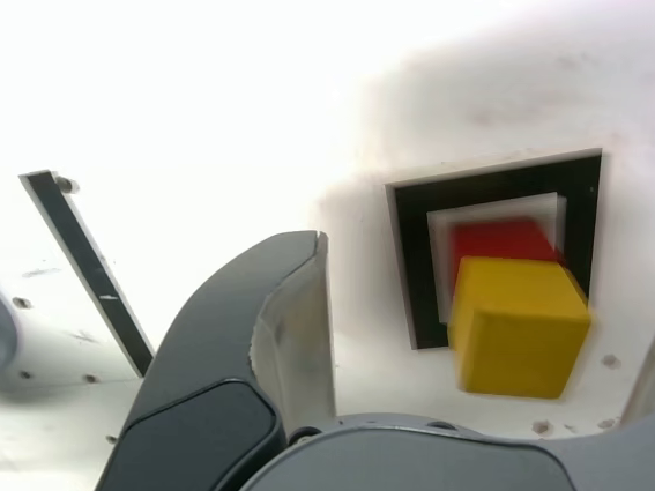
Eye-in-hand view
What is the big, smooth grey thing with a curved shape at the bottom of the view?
It's part of the robot's gripper.
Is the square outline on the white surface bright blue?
No, it's black.
The yellow cube at (518, 326) width? Roughly is fine.
about 5 cm
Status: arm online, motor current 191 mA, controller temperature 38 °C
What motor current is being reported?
191 mA
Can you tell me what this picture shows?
A grey gripper is above a white, scuffed surface with coloured blocks, a black square outline and a dark strip on it.
How far does the thin black strip at (87, 267) lie from the point of view of this shot? Roughly is fine.
about 27 cm
The red cube at (501, 240) or the yellow cube at (518, 326), which one's closer?
the yellow cube
